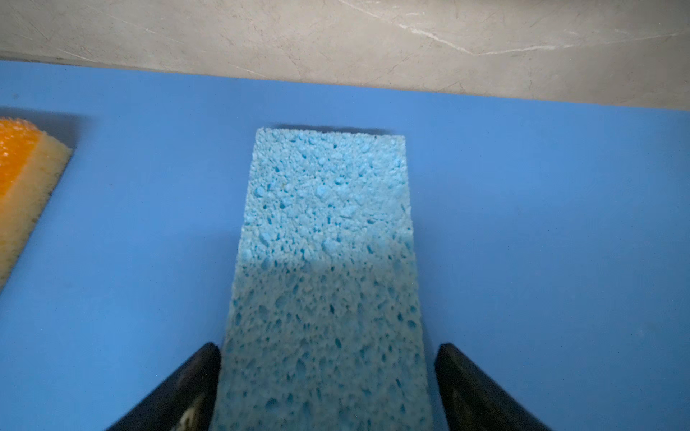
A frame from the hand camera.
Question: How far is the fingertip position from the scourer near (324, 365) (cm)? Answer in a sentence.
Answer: The scourer near (324, 365) is located 0.9 cm from the end effector's fingertips.

